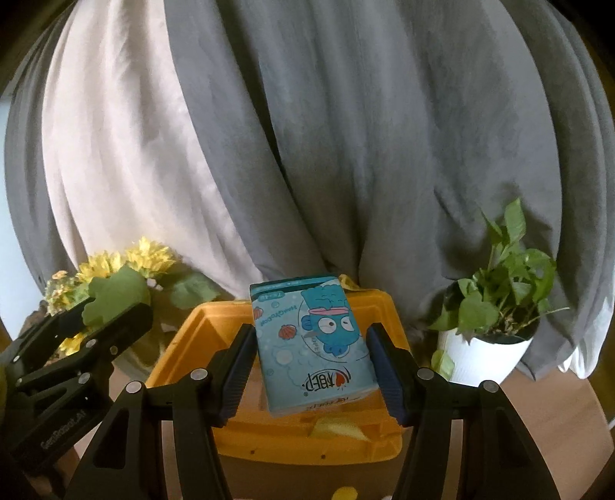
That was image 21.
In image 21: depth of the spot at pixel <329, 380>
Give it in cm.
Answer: 9.3
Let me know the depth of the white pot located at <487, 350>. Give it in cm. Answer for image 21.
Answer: 18.6
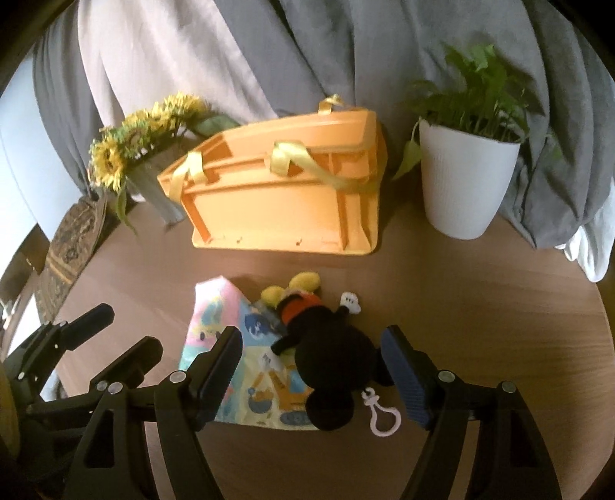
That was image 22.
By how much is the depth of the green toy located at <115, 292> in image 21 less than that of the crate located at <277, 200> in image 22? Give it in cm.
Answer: 15.5
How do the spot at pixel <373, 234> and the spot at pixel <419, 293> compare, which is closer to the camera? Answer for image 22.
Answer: spot at pixel <419, 293>
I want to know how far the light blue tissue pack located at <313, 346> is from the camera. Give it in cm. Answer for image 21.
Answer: 10.4
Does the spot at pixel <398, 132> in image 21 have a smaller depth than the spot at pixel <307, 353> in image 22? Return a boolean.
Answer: false
